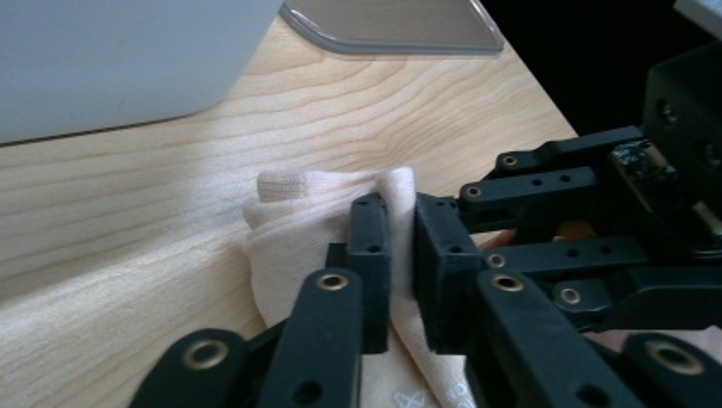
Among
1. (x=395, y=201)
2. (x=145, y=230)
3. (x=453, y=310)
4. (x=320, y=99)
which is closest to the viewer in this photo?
(x=453, y=310)

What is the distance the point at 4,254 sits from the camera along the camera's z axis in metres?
0.092

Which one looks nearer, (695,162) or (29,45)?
(29,45)

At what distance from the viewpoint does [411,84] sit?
0.842 feet

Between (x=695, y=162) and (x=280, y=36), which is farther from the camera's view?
(x=280, y=36)

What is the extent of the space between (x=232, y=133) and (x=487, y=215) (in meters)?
0.106

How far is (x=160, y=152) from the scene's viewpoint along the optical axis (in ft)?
0.419

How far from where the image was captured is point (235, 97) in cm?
15.8

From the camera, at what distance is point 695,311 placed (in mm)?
105

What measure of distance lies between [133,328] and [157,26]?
80mm

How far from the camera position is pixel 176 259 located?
11.5cm

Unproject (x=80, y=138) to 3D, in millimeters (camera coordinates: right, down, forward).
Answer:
(-88, -21, 114)

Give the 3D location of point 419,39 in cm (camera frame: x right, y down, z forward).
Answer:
(4.7, -13.2, 29.4)

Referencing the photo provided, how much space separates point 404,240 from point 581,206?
8.6cm

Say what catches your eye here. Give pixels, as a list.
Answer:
- cream cloth [297, 225]

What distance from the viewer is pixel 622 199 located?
12.5 centimetres

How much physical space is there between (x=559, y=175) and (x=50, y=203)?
0.532 feet

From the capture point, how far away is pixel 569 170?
0.135 metres
